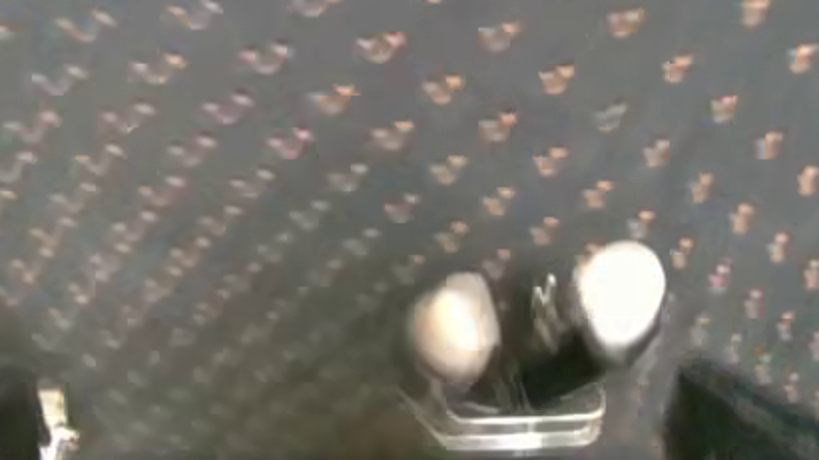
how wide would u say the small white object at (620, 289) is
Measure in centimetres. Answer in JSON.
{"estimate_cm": 1.8}
